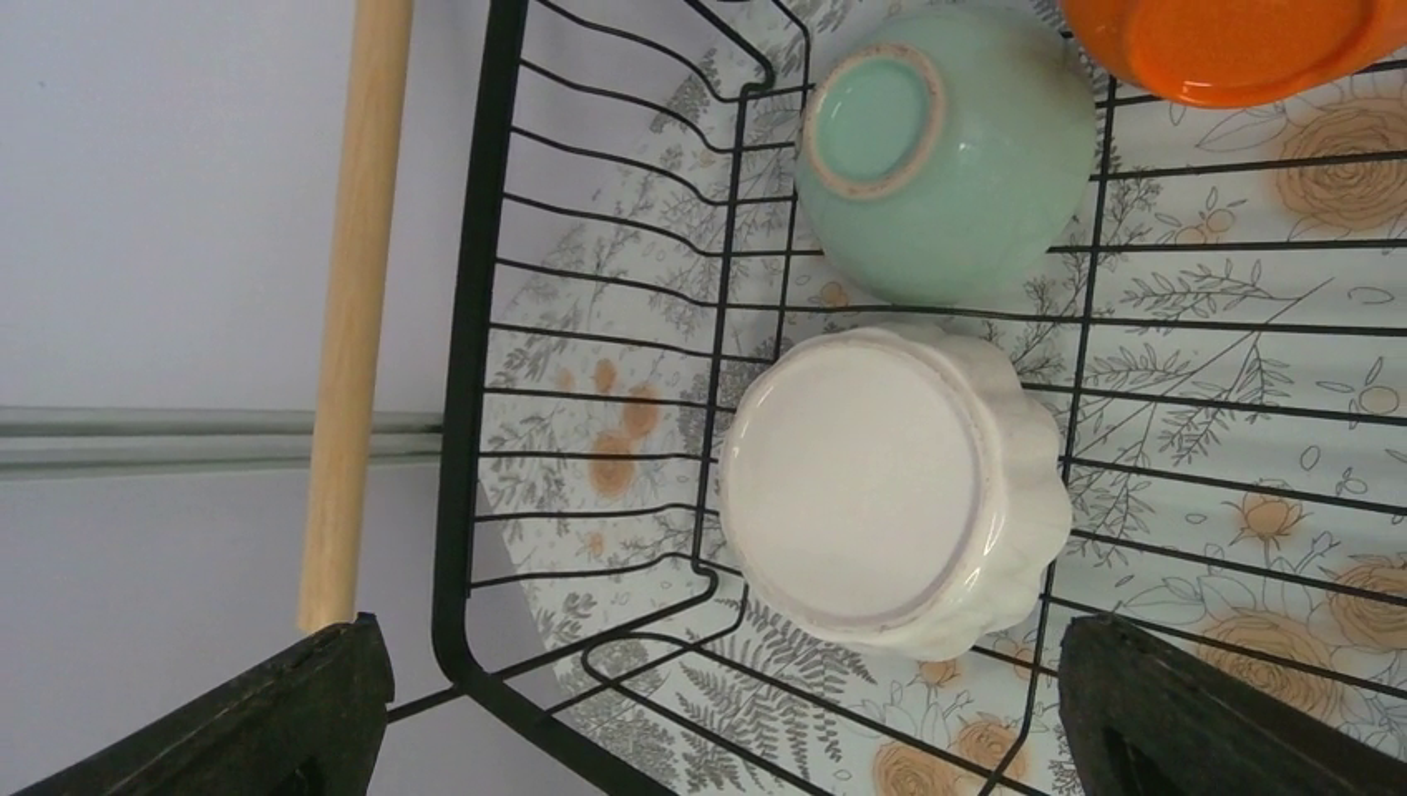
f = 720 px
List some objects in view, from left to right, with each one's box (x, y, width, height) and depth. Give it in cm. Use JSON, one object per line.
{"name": "wooden stick", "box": [299, 0, 114, 633], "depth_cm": 24.5}
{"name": "black wire dish rack", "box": [433, 0, 974, 796], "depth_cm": 25.5}
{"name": "white ceramic ramekin", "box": [720, 325, 352, 335], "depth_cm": 25.9}
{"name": "light green bowl", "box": [796, 7, 299, 298], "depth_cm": 23.9}
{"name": "orange bowl", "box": [1064, 0, 343, 108], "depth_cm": 19.2}

